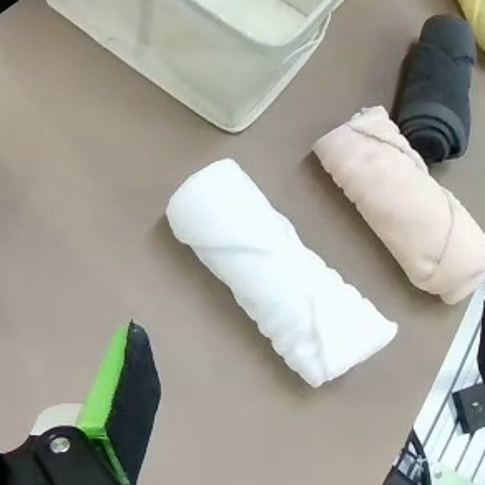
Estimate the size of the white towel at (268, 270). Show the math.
True size ≈ 20.6 cm
Edge pixels: (183, 185), (359, 362)
Size in the image = √((359 - 183)² + (362 - 185)²) = 250 px
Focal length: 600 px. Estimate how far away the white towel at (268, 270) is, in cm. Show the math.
Depth = focal length · true size / size in the image = 600 · 20.6 / 250 = 49.4 cm
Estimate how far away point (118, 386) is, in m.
0.115
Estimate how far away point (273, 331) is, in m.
0.480
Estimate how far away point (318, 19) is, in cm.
55.9
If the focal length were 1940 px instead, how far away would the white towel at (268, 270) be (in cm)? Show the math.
Depth = focal length · true size / size in the image = 1940 · 20.6 / 250 = 159.9 cm
